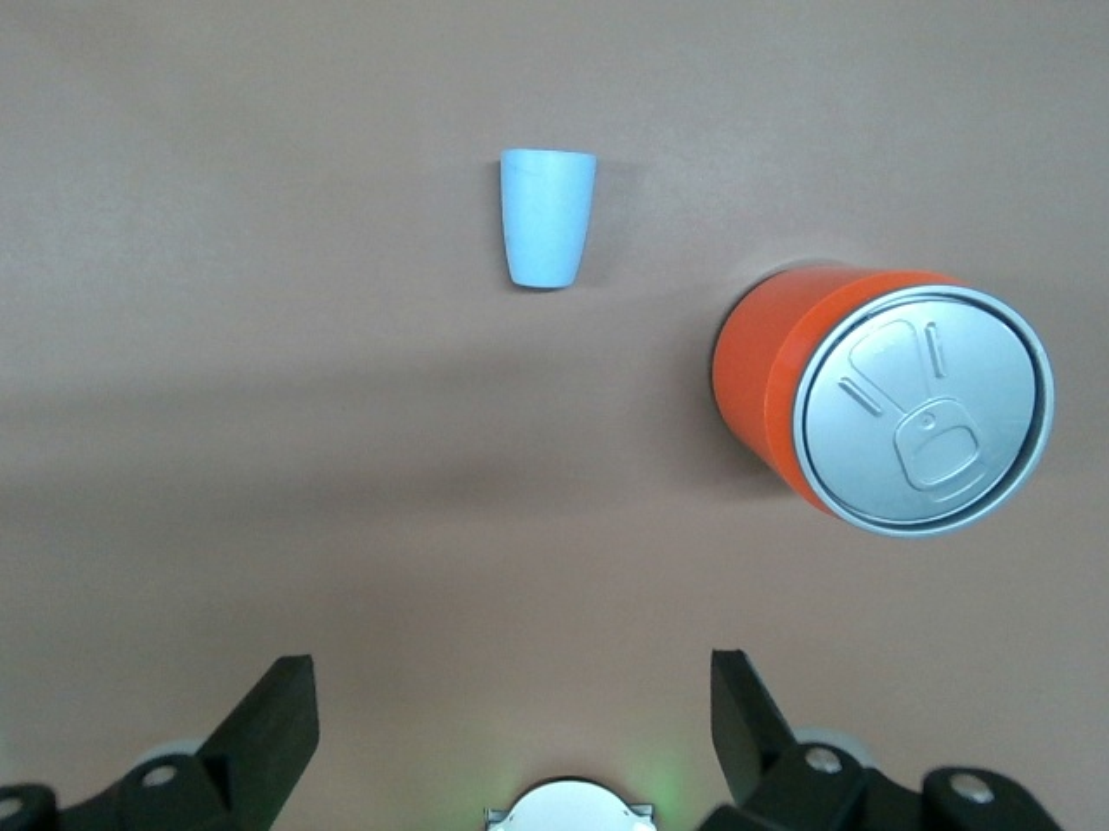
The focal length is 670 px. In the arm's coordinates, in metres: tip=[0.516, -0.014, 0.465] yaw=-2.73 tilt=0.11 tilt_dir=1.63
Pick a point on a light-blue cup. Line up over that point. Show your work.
Light-blue cup: at (544, 182)
Spot straight below the gripper: (561, 371)
Gap right in the image ≈ -0.009 m
Gap up in the image ≈ 0.159 m
Image right, in the arm's axes = (cos(yaw), sin(yaw)) = (cos(-2.73), sin(-2.73)) = (-0.916, -0.400)
Image up, in the arm's axes = (-sin(yaw), cos(yaw)) = (0.400, -0.916)
Move = gap right · image right + gap up · image up = -0.009 · (-0.916, -0.400) + 0.159 · (0.400, -0.916) = (0.072, -0.142) m
New position = tip + move = (0.516, -0.014) + (0.072, -0.142) = (0.588, -0.156) m
Length of the move = √(0.072² + (-0.142)²) = 0.159 m
Lined up before moving (within 0.02 m)? 0.159 ≥ 0.02, so no
